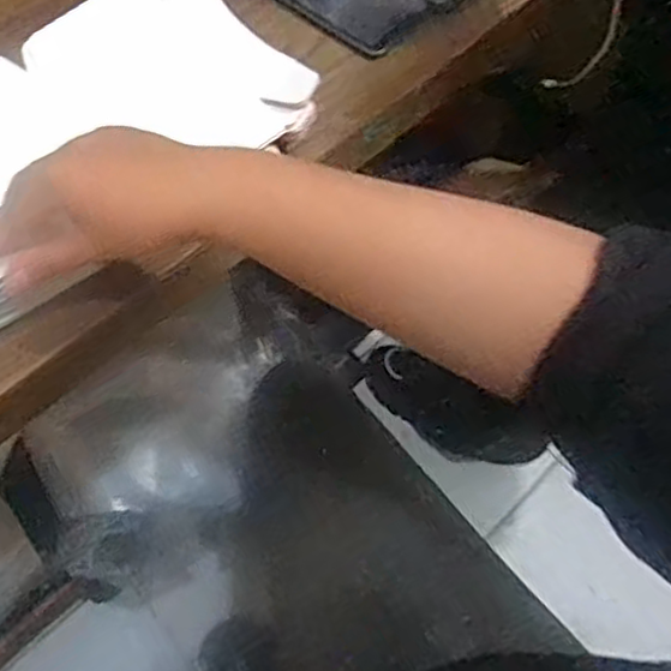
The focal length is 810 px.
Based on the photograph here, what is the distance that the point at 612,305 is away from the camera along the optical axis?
39.0cm

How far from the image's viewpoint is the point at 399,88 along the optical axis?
61.0 cm

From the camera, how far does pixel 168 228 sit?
0.41 meters

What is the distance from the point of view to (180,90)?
0.52 m

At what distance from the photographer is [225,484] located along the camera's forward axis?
886 mm

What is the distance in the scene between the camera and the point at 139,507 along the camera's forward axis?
2.745 feet

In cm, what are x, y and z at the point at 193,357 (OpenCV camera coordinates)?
(-15.6, 1.9, 89.6)

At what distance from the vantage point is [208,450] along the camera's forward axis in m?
0.89

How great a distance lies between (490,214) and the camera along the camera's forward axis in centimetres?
39.2

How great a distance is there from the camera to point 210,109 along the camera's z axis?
1.686 feet
